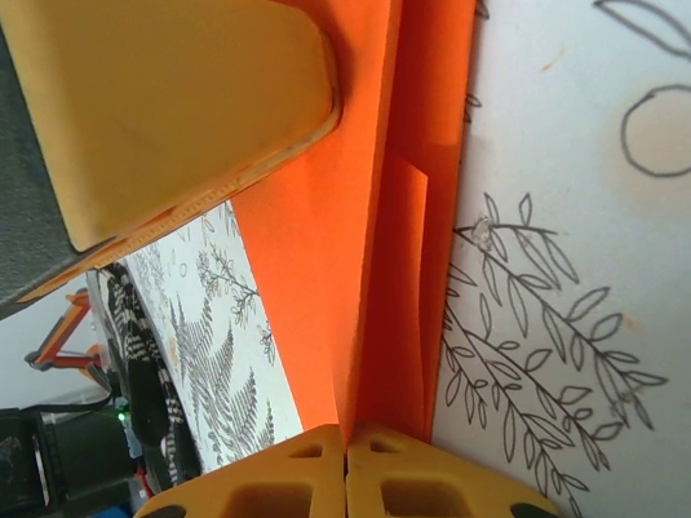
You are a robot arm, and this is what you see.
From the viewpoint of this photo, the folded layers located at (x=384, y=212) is 7.7 cm away.
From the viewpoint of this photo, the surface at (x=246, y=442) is 18.0 cm away.
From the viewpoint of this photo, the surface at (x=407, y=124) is 7.0 cm away.
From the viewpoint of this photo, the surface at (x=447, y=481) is 7.1 cm away.
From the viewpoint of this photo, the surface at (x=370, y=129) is 7.2 cm away.
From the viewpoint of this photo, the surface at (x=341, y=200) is 8.3 cm away.
